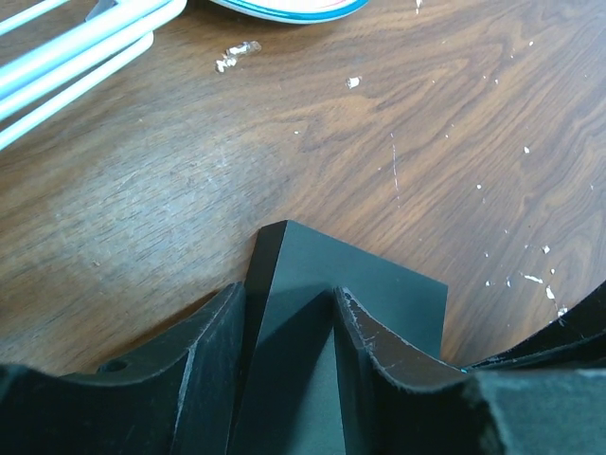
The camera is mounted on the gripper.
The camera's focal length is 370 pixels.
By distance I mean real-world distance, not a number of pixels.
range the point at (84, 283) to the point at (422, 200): 7.1 inches.
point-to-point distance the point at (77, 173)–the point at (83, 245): 1.0 inches.
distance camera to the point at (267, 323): 5.3 inches.
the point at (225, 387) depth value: 4.1 inches.
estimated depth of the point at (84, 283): 5.0 inches.
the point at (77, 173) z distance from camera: 5.1 inches.
